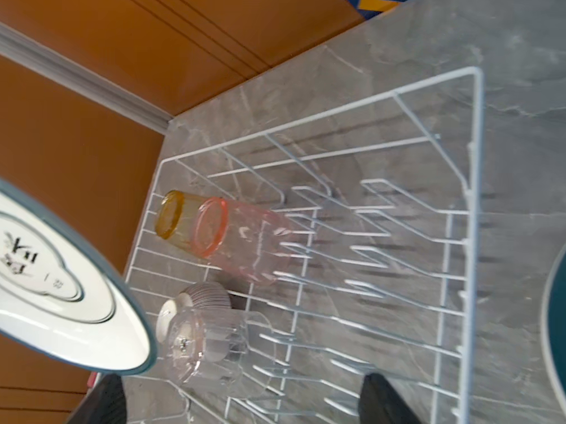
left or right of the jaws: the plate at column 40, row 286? left
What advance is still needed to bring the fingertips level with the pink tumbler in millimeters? 268
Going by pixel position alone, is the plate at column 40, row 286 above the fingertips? yes
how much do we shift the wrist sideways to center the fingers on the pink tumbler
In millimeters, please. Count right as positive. -5
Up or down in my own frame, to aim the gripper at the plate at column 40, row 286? down
